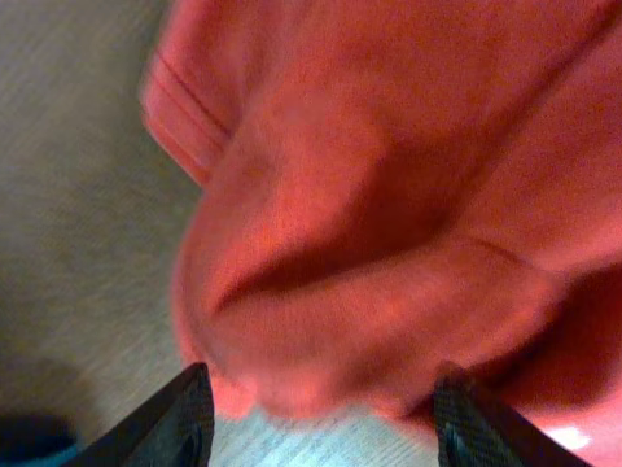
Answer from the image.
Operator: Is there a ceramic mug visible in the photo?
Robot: No, there is not.
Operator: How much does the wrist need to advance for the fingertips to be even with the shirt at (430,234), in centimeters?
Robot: Looks like 6.0 centimeters.
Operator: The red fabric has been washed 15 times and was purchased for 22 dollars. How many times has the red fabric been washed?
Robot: 15 times
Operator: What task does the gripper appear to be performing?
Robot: The gripper appears to be handling or preparing to grasp a piece of cloth.
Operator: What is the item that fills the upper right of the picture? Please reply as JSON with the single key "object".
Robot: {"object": "red cloth"}
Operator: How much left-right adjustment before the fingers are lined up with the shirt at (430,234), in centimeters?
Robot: That's 3.7 centimeters right.
